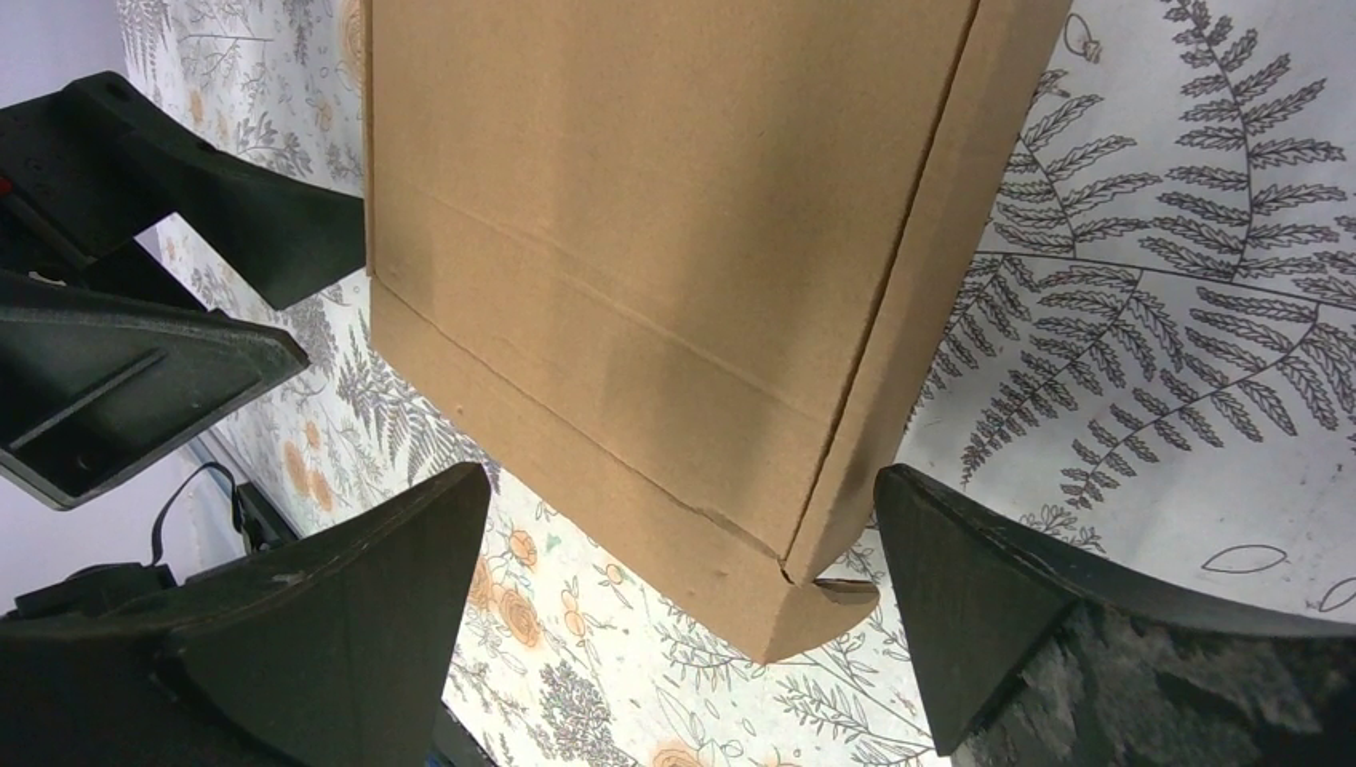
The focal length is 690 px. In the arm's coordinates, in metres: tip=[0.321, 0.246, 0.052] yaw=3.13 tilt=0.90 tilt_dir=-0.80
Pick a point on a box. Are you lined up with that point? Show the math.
Box: pixel (685, 179)
Going straight down, the gripper lands at: (718, 459)
Error right in the image ≈ -0.010 m
Error up in the image ≈ 0.061 m
Image right, in the arm's axes = (cos(yaw), sin(yaw)) = (cos(3.13), sin(3.13)) = (-1.000, 0.012)
Image up, in the arm's axes = (-sin(yaw), cos(yaw)) = (-0.012, -1.000)
Move = error right × image right + error up × image up = -0.010 × (-1.000, 0.012) + 0.061 × (-0.012, -1.000) = (0.009, -0.061) m
Target = tip + move = (0.321, 0.246) + (0.009, -0.061) = (0.330, 0.185) m
Distance to move = √(0.009² + (-0.061)²) = 0.062 m
Lined up (within 0.02 m)? 0.062 ≥ 0.02, so no
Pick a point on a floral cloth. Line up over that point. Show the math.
Floral cloth: pixel (1145, 355)
Going straight down, the gripper lands at: (718, 459)
Error right in the image ≈ 0.075 m
Error up in the image ≈ 0.029 m
Image right, in the arm's axes = (cos(yaw), sin(yaw)) = (cos(3.13), sin(3.13)) = (-1.000, 0.012)
Image up, in the arm's axes = (-sin(yaw), cos(yaw)) = (-0.012, -1.000)
Move = error right × image right + error up × image up = 0.075 × (-1.000, 0.012) + 0.029 × (-0.012, -1.000) = (-0.075, -0.028) m
Target = tip + move = (0.321, 0.246) + (-0.075, -0.028) = (0.246, 0.218) m
Distance to move = √((-0.075)² + (-0.028)²) = 0.080 m
Lined up already (within 0.02 m)? 0.080 ≥ 0.02, so no
